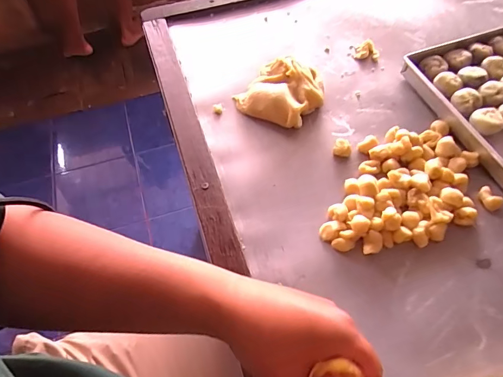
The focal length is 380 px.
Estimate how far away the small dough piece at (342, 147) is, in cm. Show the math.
Endpoints: (342, 138), (342, 157)
Physical span ≈ 2.6 cm
Span in the image = 157 - 138 = 19 px
Distance = focal length · physical span / span in the image = 380 · 2.6 / 19 = 52.0 cm
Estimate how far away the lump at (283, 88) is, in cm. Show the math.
Endpoints: (258, 118), (311, 67)
Physical span ≈ 10.7 cm
Span in the image = √((311 - 258)² + (118 - 67)²) = 74 px
Distance = focal length · physical span / span in the image = 380 · 10.7 / 74 = 54.9 cm
